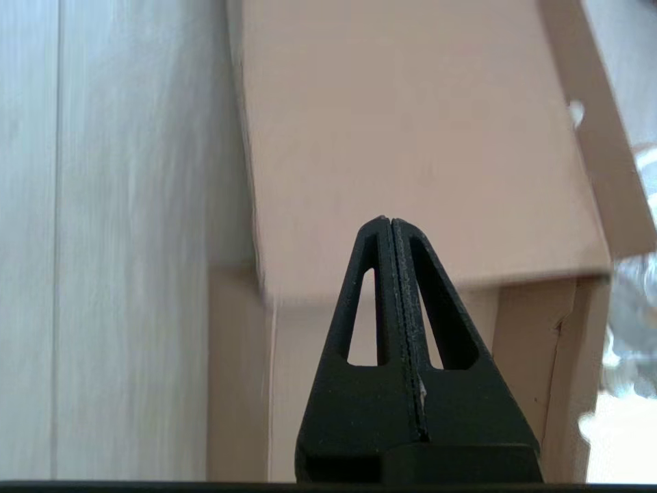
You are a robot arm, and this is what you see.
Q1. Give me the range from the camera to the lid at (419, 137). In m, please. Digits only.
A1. 0.297

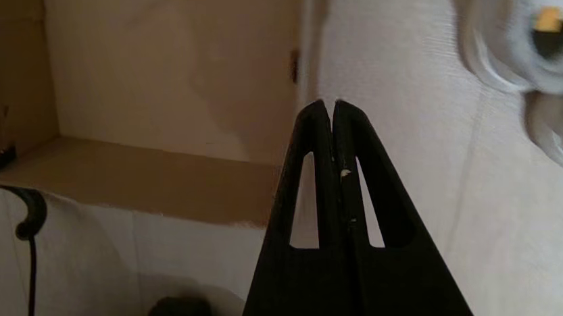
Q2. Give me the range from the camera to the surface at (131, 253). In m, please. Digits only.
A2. 0.630

